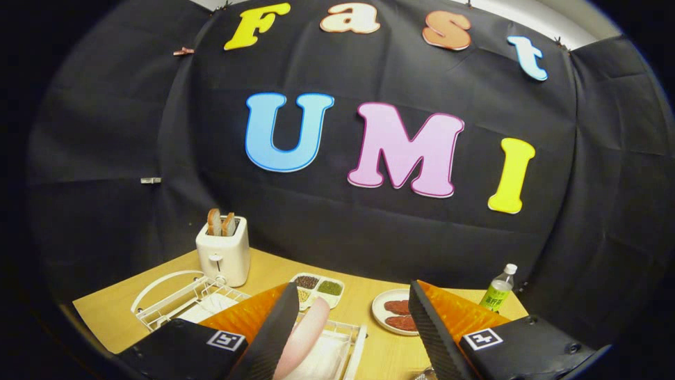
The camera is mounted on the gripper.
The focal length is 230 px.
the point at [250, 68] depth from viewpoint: 72 cm
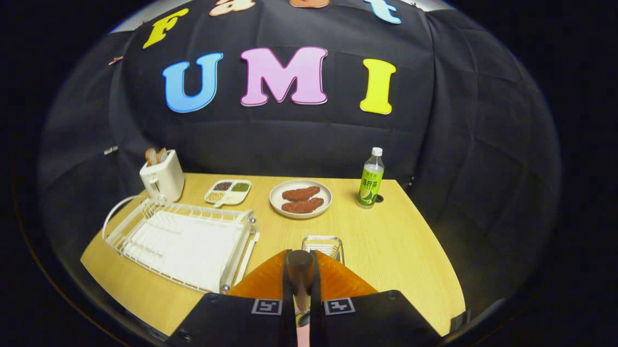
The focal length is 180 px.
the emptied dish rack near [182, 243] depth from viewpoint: 35 cm
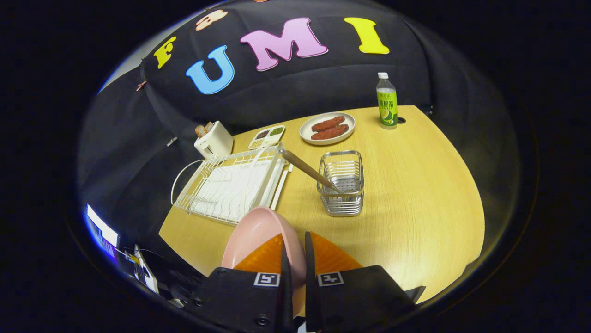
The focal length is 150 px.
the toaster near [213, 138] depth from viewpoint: 55 cm
